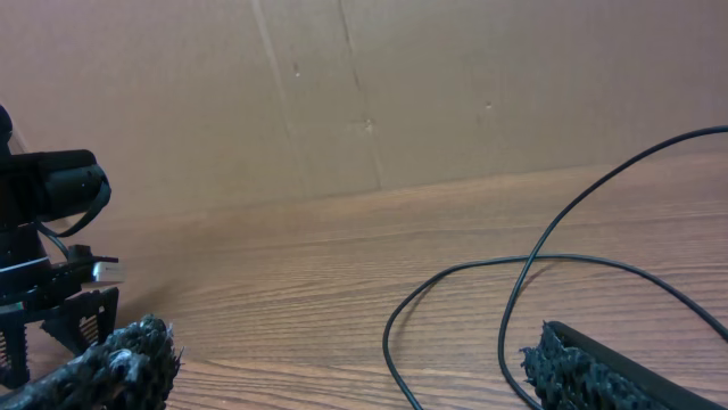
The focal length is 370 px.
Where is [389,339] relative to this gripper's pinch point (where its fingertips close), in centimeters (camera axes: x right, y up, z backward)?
(2.7, -9.3, -25.1)

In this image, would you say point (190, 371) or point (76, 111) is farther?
point (76, 111)

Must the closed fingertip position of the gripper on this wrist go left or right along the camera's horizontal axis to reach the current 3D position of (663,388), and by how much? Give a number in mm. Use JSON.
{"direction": "right", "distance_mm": 51}

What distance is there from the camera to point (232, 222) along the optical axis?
69.5 cm

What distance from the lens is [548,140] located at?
1.842 ft

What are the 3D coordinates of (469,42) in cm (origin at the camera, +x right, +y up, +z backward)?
(15.5, 23.0, -52.5)

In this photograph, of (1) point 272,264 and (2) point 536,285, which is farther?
(1) point 272,264

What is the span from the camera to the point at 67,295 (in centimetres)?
35.4

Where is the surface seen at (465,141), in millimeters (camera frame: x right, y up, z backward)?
(168, 98, -589)

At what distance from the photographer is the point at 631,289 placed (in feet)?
1.081

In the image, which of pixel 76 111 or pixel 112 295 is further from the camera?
pixel 76 111

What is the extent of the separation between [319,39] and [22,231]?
1.444ft

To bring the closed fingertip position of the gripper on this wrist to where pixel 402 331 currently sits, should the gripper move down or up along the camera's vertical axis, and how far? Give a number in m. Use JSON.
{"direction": "down", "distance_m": 0.087}

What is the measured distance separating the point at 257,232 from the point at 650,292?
529 mm

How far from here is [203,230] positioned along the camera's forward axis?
0.693 metres

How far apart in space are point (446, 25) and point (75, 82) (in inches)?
27.42

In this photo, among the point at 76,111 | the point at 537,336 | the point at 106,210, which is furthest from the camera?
the point at 106,210

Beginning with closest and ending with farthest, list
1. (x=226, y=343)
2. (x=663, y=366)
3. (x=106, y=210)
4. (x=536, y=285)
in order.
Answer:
(x=663, y=366) → (x=536, y=285) → (x=226, y=343) → (x=106, y=210)

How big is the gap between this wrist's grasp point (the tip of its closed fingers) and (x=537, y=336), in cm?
27.3

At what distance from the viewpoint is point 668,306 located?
0.305 meters

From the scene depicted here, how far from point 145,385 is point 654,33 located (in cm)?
63.8

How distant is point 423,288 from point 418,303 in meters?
0.022

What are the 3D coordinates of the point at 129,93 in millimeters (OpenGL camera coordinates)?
(-436, 206, -689)

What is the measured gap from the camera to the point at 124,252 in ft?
2.251

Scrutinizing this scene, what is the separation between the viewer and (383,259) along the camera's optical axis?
467mm

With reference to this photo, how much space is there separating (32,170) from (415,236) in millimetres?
422

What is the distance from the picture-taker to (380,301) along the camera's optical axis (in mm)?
397
